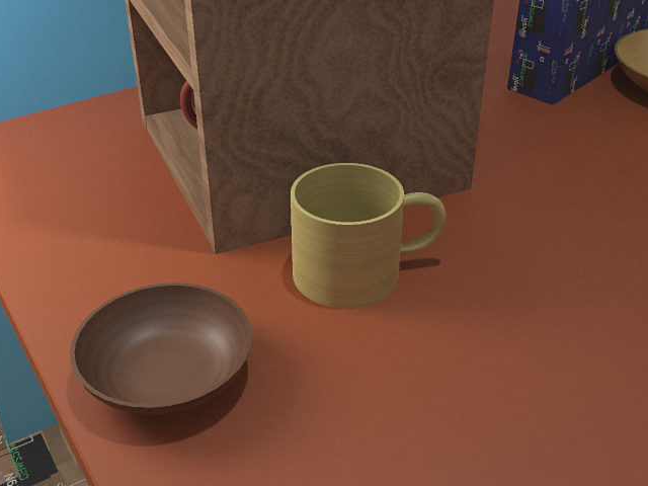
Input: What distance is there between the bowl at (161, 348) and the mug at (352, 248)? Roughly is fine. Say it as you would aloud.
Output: one hundred fifty-three millimetres
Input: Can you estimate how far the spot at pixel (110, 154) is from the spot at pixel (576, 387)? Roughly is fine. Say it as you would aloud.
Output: four hundred eighty-eight millimetres
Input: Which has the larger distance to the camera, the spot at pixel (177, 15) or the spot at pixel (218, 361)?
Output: the spot at pixel (177, 15)
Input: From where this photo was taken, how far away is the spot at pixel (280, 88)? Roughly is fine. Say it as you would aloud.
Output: six hundred twenty-five millimetres
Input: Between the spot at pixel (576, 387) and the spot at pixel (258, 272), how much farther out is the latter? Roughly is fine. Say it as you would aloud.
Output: ninety-nine millimetres
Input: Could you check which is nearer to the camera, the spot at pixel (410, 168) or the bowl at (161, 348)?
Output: the bowl at (161, 348)
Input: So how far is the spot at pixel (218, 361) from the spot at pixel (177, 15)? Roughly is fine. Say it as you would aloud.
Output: two hundred ninety-seven millimetres
